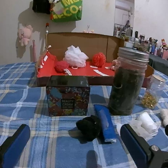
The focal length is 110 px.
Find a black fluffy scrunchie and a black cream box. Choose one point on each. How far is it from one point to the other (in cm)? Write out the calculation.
Black fluffy scrunchie: at (89, 128), depth: about 14.3 cm
Black cream box: at (68, 100), depth: about 17.6 cm
Offset across the image: about 4.6 cm
Depth offset = 17.6 - 14.3 = 3.3 cm
Total distance = sqrt(offset across the image^2 + depth offset^2) = sqrt(4.6^2 + 3.3^2) = 5.7 cm
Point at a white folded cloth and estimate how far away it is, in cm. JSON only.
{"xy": [147, 124], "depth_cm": 16.3}
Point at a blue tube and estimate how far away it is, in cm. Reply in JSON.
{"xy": [106, 125], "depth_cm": 16.1}
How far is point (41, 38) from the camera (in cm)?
115.2
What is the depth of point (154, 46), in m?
1.096
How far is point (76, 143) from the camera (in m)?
0.150
